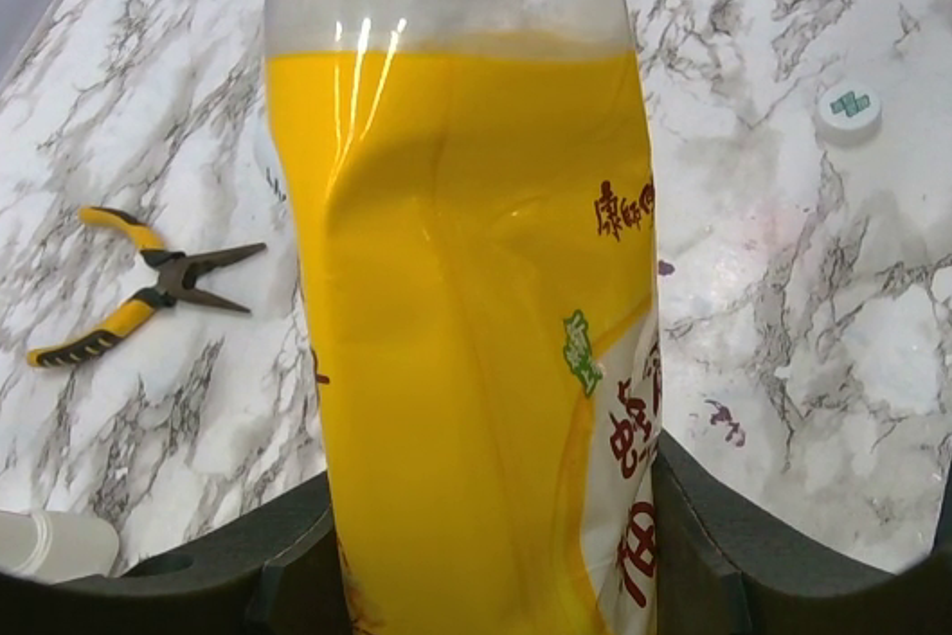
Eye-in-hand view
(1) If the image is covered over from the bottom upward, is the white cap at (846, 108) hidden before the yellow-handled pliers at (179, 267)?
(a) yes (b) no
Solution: (b)
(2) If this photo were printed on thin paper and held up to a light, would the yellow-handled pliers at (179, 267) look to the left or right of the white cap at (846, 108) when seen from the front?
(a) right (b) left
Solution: (b)
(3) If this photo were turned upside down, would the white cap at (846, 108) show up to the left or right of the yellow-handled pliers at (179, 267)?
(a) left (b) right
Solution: (a)
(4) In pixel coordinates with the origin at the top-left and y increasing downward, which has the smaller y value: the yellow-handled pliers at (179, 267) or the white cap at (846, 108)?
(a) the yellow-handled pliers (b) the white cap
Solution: (b)
